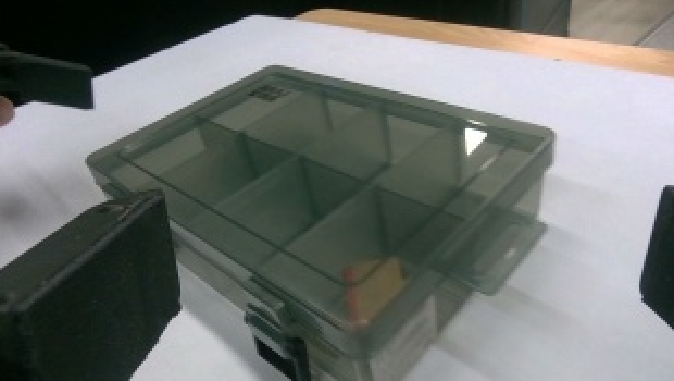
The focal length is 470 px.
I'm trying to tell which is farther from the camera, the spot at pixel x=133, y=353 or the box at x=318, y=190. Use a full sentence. Between the spot at pixel x=133, y=353 and the box at x=318, y=190, the object deeper in the scene is the box at x=318, y=190.
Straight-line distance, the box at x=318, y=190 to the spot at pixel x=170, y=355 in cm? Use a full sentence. The direct distance between the box at x=318, y=190 and the spot at pixel x=170, y=355 works out to 9.8 cm.
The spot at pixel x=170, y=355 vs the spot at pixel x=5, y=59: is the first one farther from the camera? no
